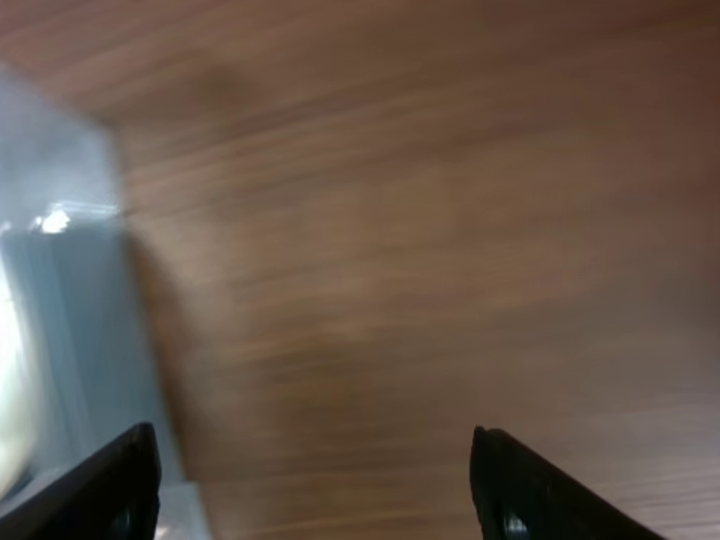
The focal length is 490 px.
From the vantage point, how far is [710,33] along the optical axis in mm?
292

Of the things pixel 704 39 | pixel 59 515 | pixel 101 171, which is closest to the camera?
pixel 59 515

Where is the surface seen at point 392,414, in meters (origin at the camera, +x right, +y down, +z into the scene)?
(0.021, 0.095, 0.321)

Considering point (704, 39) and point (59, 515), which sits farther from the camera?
point (704, 39)

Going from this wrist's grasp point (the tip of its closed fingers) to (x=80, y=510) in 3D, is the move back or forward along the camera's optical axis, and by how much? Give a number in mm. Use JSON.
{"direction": "back", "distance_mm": 33}

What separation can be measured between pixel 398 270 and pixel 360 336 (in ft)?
0.164

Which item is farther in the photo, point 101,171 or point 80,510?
point 101,171

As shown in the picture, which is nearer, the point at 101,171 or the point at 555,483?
the point at 555,483

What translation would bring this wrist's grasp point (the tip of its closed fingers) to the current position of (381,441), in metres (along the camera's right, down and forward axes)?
(0.021, 0.079, 0.228)

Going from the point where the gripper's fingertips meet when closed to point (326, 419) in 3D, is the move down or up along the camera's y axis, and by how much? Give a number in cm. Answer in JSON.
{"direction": "down", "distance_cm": 6.6}

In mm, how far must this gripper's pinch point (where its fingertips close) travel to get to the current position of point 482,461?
30

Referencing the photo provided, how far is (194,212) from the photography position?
0.339m

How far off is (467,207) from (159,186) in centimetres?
21.5

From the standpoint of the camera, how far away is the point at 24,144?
299mm

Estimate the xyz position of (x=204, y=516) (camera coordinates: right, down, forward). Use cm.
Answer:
(-11.1, 17.7, 34.1)

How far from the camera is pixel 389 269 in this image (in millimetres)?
320

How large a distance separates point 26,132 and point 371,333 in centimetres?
26.4

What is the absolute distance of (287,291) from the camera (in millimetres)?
330

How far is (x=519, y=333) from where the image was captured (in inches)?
12.18

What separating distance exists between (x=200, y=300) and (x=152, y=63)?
6.92 inches

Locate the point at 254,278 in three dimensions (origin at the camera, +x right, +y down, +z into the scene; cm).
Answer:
(-7.4, 0.6, 33.3)

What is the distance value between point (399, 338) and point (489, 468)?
231mm

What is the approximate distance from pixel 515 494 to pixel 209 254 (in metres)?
0.295

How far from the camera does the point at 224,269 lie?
336 millimetres

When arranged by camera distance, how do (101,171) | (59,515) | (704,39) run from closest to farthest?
1. (59,515)
2. (704,39)
3. (101,171)

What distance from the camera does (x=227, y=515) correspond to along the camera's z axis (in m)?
0.338

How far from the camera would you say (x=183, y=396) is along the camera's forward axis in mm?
342
